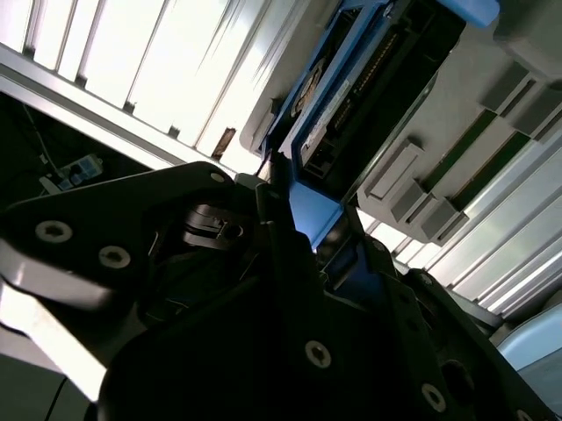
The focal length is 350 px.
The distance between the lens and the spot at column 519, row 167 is 30 cm.
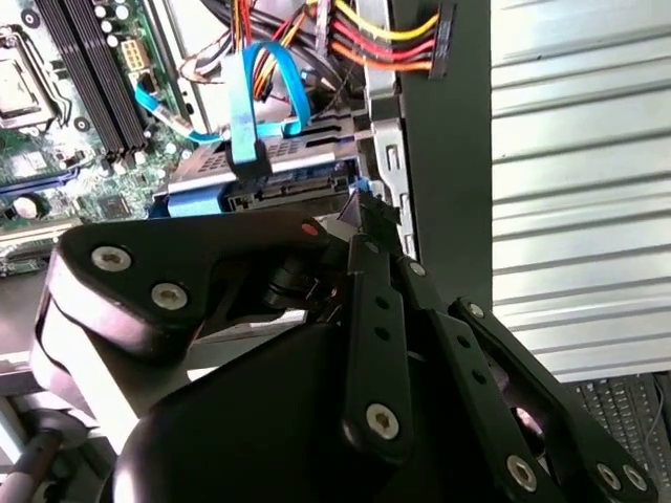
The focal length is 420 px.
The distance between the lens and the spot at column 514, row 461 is 7 cm.
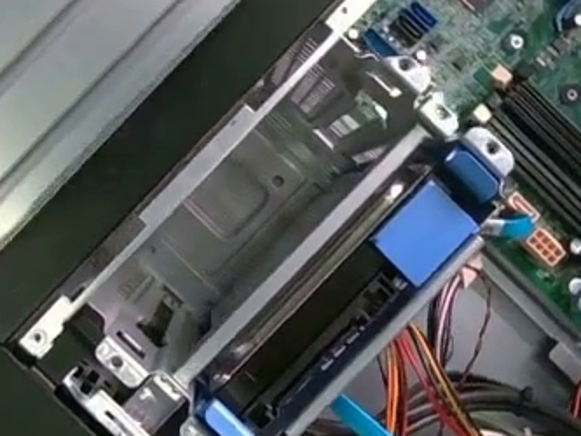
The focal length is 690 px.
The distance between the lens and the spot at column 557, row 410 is 32 cm.
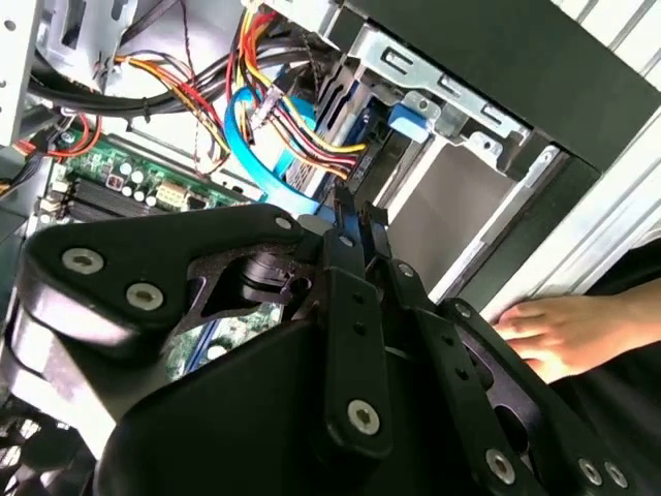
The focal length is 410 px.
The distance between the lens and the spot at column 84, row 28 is 23 cm.
